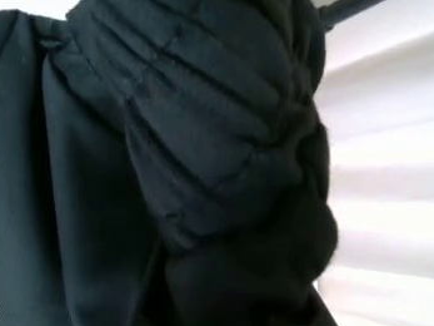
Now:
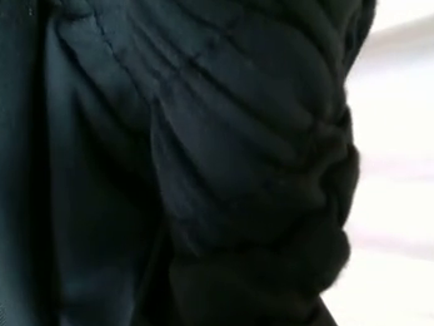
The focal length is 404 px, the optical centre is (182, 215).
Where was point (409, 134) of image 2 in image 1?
[418, 151]
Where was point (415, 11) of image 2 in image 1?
[415, 32]
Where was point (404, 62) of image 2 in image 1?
[408, 80]
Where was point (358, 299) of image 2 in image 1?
[379, 320]
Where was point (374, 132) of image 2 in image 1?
[383, 150]
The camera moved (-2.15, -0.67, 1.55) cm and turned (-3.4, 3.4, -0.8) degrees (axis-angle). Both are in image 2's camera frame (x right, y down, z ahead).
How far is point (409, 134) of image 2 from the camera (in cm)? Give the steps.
In image 1: (418, 151)
Lens distortion: small
Without the rotation = (418, 151) rotated by (3.4, -3.4, 0.8) degrees = (390, 132)
Disparity in x = 390 - 409 = -19 px
Pixels from centre = 390 - 182 = 208 px
Depth = (focal length * move right - pixels from centre * move ahead) / disparity = (404 * (-2.15) - 208 * 1.55) / (-19) = (-868.6 - 322.4) / (-19) = -1191 / (-19) = 62.7 cm
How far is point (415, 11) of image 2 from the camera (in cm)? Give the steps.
In image 1: (415, 32)
Lens distortion: too large to triangulate
Depth by eye ~ 53.7 cm
